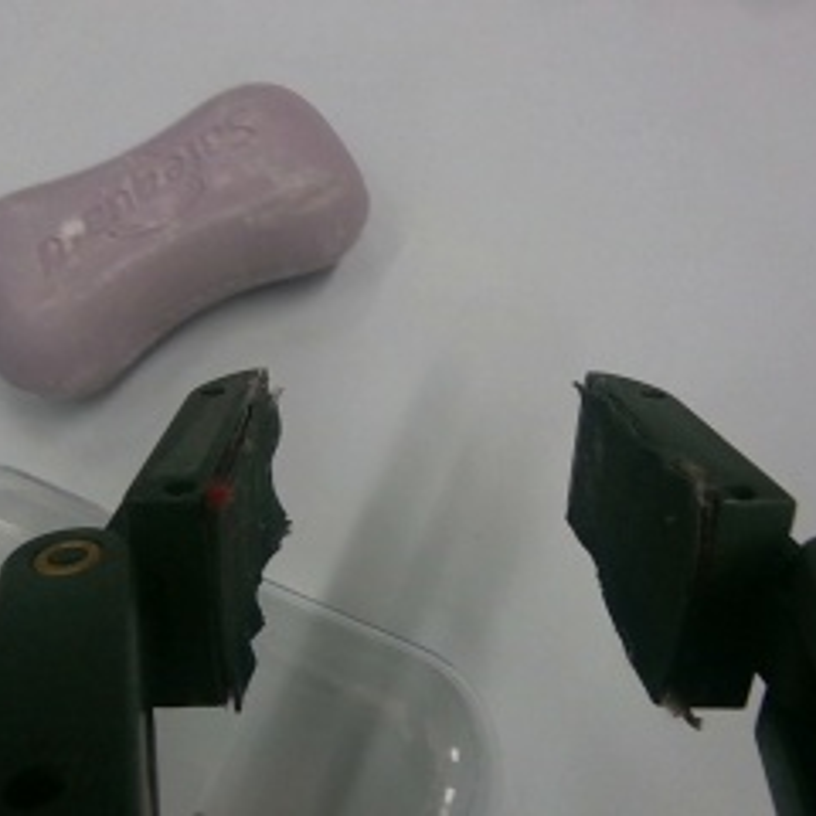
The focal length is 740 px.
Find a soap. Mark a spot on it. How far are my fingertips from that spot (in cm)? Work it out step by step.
Where the fingertips would meet: at (420, 457), depth ~ 11.4 cm
Soap: at (154, 239), depth ~ 15.6 cm
Forward = object depth - fingertip depth = 15.6 - 11.4 = 4.2 cm
Right of the fingertips ~ -5.2 cm
Down from the fingertips ~ -4.3 cm
Straight-line distance = sqrt(forward**2 + right**2 + down**2) = sqrt(4.2**2 + (-5.2)**2 + (-4.3)**2) = 7.9 cm
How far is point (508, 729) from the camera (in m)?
0.15
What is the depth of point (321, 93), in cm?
20.6
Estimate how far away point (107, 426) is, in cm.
17.3
